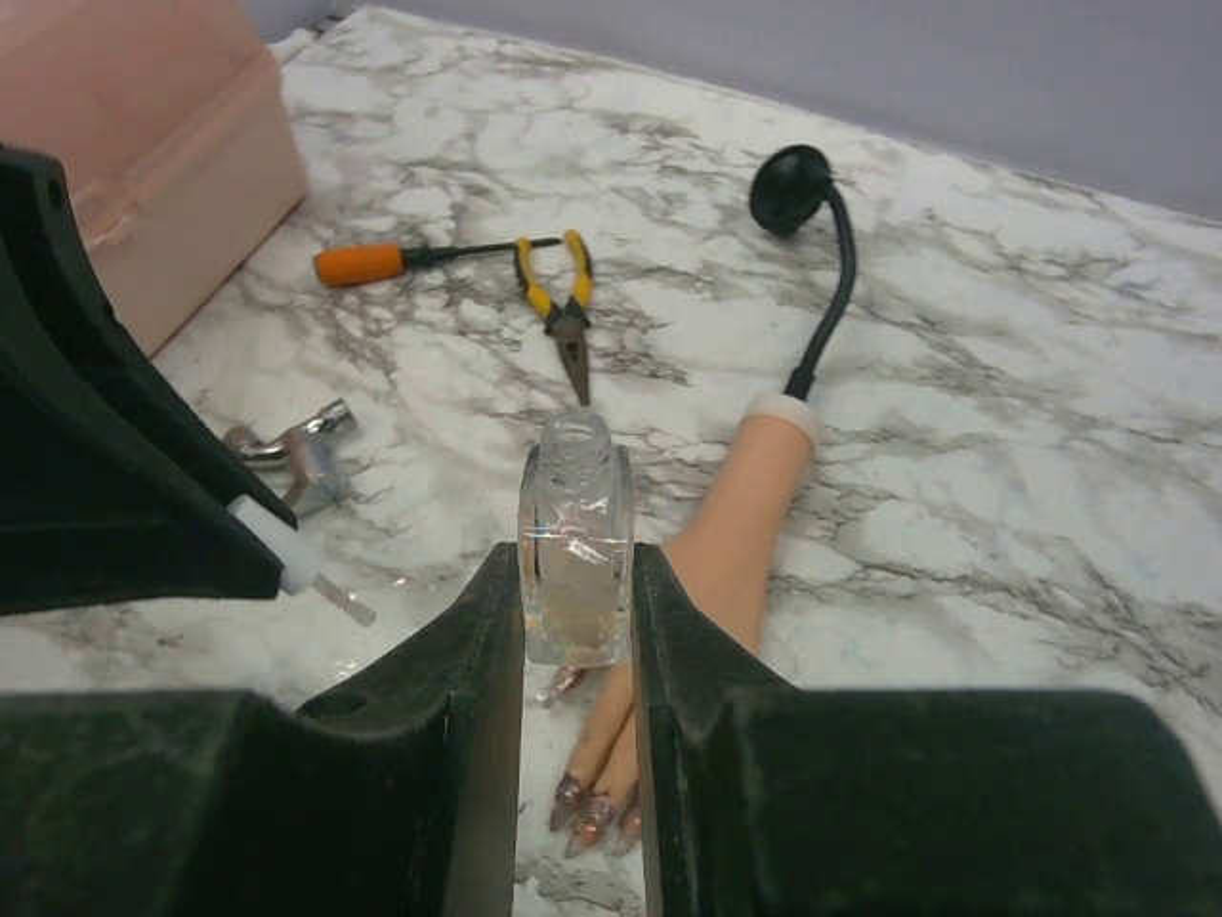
### how wide would u say the bottle located at (575, 507) is
(Unit: m) Tell me briefly.
I'd estimate 0.019 m.

### Work out how long the bottle located at (575, 507) is. (Unit: m) Tell me briefly.
Probably 0.047 m.

### Distance from the orange handle located at (354, 266) to the bottle located at (575, 507) (m)? Tell me briefly.
Roughly 0.494 m.

### How far from the camera would you say the bottle located at (575, 507) is (m)? Tell me briefly.
Estimated at 0.129 m.

